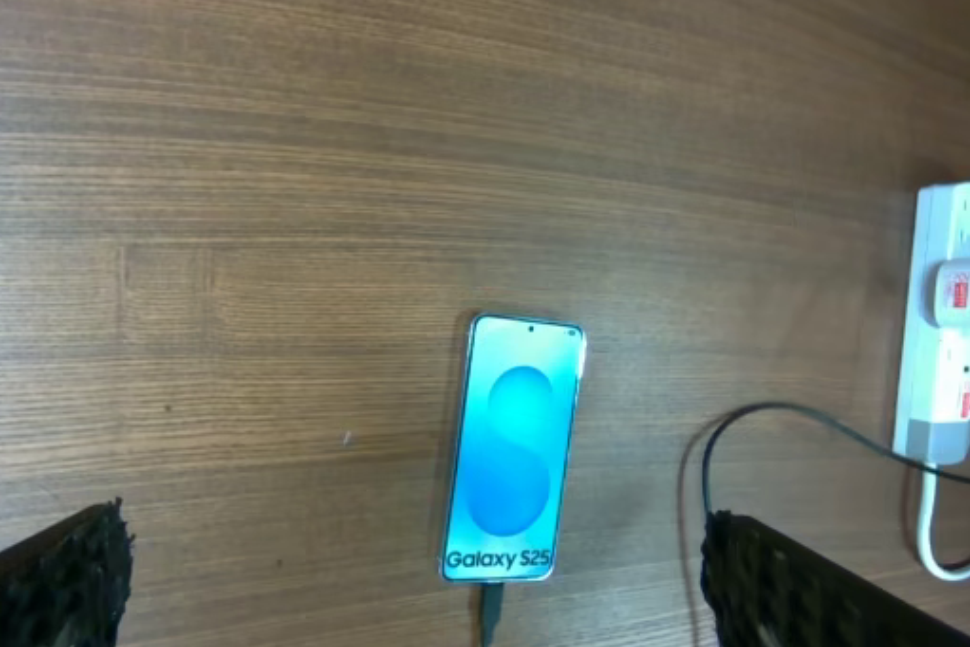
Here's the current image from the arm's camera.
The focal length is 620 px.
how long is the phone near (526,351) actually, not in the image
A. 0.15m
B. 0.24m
A
